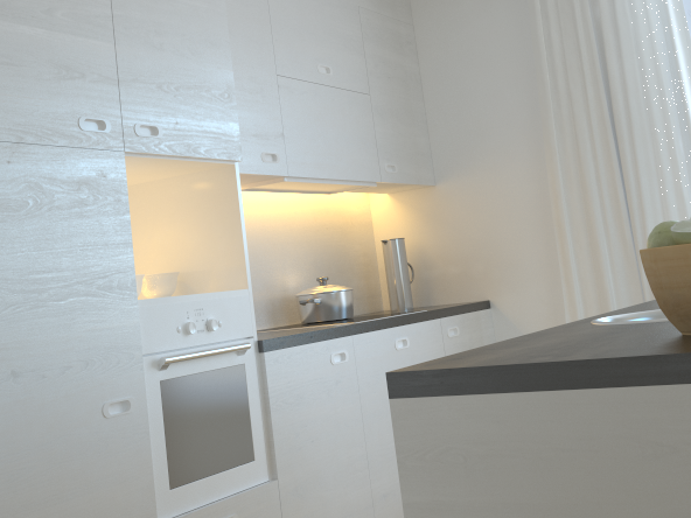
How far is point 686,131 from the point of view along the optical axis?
15.3 ft

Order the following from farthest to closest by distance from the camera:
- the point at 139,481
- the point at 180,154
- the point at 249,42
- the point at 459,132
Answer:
the point at 459,132 → the point at 249,42 → the point at 180,154 → the point at 139,481

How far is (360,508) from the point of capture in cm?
389

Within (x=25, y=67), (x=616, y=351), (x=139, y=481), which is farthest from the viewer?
(x=139, y=481)

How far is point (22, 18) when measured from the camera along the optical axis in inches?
105

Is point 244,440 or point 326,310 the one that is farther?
point 326,310

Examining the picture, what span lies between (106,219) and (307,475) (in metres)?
1.24

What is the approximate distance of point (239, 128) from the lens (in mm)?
3844

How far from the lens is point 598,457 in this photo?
4.85ft

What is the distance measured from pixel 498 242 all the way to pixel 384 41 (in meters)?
1.14

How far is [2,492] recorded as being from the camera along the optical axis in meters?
2.47

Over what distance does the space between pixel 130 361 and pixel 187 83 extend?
922 mm

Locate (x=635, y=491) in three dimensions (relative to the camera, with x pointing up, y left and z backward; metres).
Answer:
(-0.31, -0.38, -1.46)

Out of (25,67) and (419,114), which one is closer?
(25,67)

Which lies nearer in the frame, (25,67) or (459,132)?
(25,67)

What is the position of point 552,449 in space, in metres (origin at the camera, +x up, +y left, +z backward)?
(-0.26, -0.29, -1.51)

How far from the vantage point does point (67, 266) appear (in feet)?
8.91

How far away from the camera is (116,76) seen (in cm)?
296

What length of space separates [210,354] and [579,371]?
1868 mm

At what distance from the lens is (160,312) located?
3059 mm

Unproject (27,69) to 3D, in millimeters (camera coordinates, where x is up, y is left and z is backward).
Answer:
(498, 842, -2654)

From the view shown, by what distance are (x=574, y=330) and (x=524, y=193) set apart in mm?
3035

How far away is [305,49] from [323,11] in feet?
0.95
